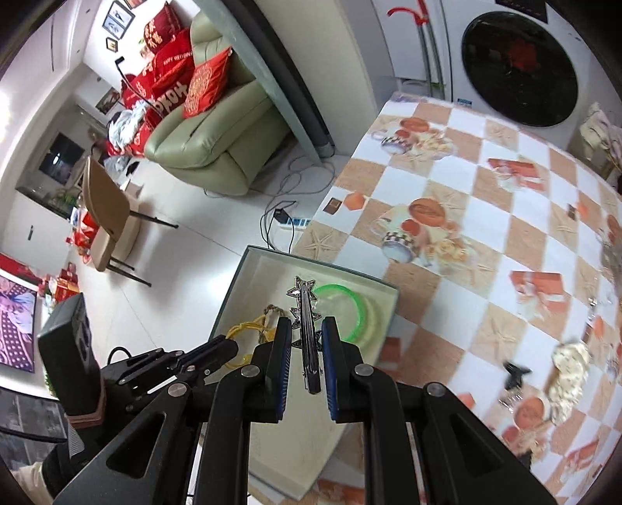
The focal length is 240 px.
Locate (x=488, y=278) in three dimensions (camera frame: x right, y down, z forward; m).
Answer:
(0.217, 0.016, 0.223)

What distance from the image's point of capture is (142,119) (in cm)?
169.0

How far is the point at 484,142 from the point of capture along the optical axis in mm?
264

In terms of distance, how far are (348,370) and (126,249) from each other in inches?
86.87

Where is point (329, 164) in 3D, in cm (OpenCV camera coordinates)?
(12.2, -49.7, 110.4)

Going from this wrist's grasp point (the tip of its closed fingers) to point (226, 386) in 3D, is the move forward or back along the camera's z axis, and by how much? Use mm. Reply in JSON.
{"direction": "back", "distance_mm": 63}

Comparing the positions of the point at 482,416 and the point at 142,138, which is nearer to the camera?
the point at 482,416

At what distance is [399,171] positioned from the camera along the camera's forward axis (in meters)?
0.31

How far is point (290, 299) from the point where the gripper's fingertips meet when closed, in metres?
0.18

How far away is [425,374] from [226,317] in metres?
0.28

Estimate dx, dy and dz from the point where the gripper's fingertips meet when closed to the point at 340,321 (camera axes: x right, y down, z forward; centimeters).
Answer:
(4.1, 3.0, 14.8)

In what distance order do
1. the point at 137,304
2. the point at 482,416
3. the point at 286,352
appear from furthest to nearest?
the point at 137,304 → the point at 482,416 → the point at 286,352

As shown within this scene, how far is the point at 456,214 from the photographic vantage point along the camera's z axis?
26.2cm

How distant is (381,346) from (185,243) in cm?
140.8

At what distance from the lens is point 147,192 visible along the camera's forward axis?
1.96m

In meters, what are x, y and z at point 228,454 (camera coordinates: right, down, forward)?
(-0.018, 0.044, 0.041)

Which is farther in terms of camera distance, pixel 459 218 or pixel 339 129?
pixel 339 129

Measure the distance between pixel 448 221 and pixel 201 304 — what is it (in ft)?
3.83

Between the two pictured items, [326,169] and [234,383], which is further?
[326,169]

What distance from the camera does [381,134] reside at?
347 millimetres

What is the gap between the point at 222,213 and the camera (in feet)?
4.26

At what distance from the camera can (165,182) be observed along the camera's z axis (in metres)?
1.82

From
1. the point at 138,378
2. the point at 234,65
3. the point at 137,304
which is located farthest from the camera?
the point at 137,304

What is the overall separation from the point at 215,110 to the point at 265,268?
80.1cm

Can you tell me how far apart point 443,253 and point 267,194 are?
42.18 inches

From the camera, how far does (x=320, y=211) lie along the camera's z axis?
0.34 metres

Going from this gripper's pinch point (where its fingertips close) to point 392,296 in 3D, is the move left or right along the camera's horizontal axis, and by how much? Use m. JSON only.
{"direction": "right", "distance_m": 0.097}
